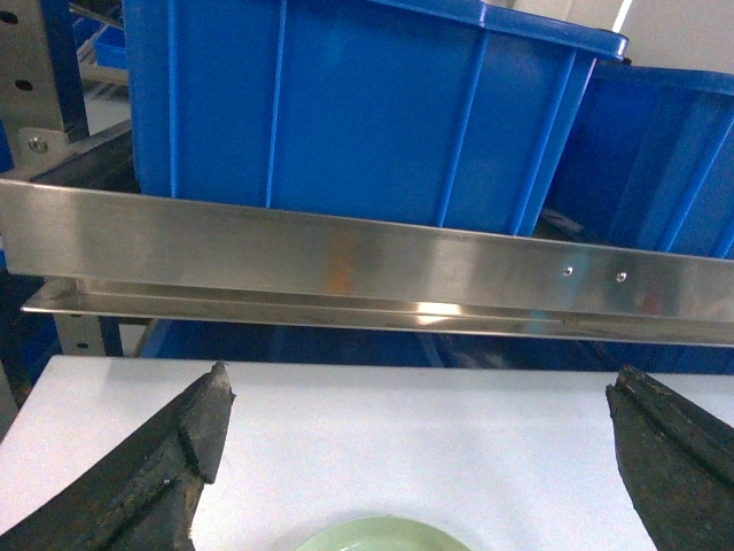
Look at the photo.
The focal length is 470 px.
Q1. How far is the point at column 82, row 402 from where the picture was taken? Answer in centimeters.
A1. 38.0

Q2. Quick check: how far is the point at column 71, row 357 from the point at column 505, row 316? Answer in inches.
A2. 15.8

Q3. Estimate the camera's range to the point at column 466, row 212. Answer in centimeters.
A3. 36.8

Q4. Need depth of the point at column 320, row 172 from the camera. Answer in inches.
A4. 13.1

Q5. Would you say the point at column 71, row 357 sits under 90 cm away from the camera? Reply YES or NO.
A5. YES.

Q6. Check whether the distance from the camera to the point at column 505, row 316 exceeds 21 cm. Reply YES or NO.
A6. YES.

